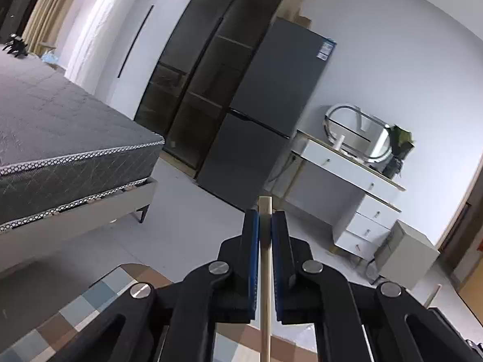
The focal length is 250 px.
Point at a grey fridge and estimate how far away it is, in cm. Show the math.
Location: (276, 87)
Edges: (232, 99), (295, 129)
Size in pixels = √((295 − 232)² + (129 − 99)²) = 70 px
True size ≈ 48.4 cm
Depth = focal length × true size / size in pixels = 250 × 48.4 / 70 = 172.9 cm
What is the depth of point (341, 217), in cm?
210.2
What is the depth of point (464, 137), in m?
1.873
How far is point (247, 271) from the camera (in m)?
0.077
